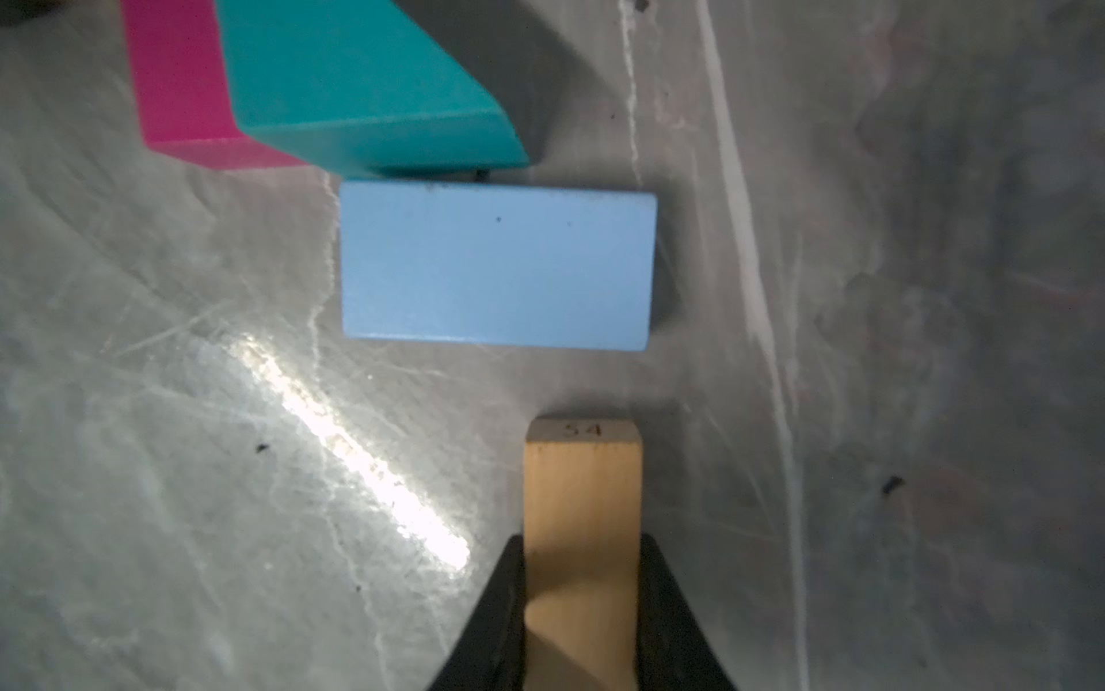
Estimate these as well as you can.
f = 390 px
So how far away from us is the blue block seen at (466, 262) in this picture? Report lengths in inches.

2.9

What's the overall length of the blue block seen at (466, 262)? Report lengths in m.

0.060

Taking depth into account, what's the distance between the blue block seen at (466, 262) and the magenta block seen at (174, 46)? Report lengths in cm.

6.3

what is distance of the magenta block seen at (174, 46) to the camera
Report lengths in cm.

6.9

